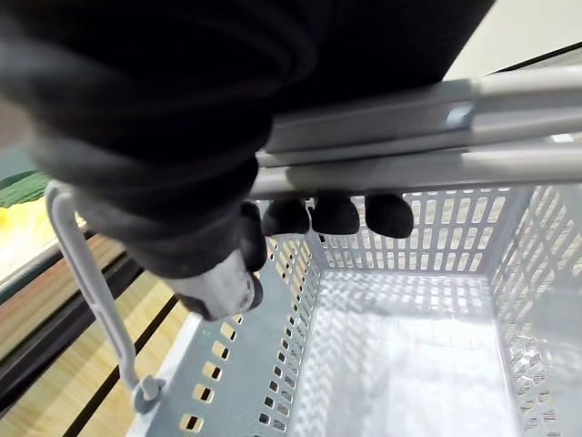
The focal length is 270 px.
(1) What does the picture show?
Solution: A black robotic hand with grey parts is held over an empty grey plastic basket with perforated sides.
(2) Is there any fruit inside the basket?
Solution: No, the visible part of the basket is empty.
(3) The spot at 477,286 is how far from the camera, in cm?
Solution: The camera is separated from the spot at 477,286 by 32.9 centimeters.
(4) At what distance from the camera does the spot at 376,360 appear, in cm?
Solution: The distance between the lens and the spot at 376,360 is 32.6 centimeters.
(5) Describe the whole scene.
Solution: A dark robotic hand fills the upper part of the view, with its black fingertips by the rim of a grey plastic basket. The basket has perforated sides, a light handle hanging at its left, and nothing visible inside. On the left are pale wood-look surfaces with dark strips, and something yellow and green.
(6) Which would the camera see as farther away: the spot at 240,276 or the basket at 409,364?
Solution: When the spot at 240,276 and the basket at 409,364 are compared by camera distance, the farther is the basket at 409,364.
